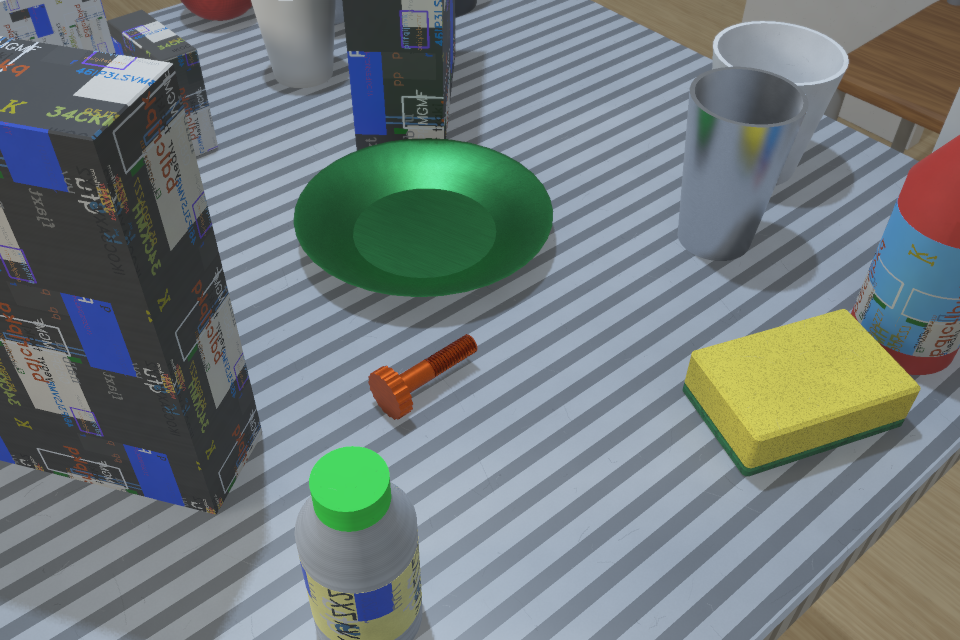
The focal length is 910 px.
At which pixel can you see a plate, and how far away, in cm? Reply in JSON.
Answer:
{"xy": [423, 217], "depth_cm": 61.5}

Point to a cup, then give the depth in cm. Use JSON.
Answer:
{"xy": [734, 156], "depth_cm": 52.9}

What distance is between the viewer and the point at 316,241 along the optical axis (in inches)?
22.65

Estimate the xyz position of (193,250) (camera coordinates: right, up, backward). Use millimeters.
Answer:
(-118, 29, -376)

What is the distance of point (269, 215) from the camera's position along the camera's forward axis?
621 mm

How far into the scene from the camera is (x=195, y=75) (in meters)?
0.633

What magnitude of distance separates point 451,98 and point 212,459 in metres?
0.401

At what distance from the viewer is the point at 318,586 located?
1.174 feet

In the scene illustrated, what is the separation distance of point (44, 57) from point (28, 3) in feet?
1.392

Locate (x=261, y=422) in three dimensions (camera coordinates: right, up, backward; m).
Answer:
(-0.118, -0.055, -0.491)

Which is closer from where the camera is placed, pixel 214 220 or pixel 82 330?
pixel 82 330

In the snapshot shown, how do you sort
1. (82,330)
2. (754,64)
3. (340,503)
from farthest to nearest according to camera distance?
(754,64), (82,330), (340,503)

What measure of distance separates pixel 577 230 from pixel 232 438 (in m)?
0.276

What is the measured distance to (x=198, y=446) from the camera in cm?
41.5

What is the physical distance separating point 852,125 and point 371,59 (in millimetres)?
1924

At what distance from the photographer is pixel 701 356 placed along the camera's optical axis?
48.7cm

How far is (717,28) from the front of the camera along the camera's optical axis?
2606mm

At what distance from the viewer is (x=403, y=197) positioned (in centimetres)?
63.1
